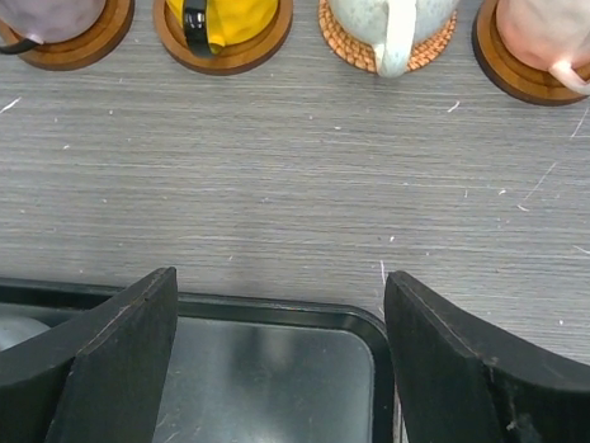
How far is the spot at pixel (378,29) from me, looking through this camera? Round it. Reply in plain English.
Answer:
Depth: 33 cm.
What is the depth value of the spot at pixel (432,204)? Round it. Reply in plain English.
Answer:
That's 35 cm.
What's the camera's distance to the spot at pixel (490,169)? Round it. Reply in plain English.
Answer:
The spot at pixel (490,169) sits about 36 cm away.
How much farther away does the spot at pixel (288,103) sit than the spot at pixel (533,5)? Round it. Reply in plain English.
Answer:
by 6 cm
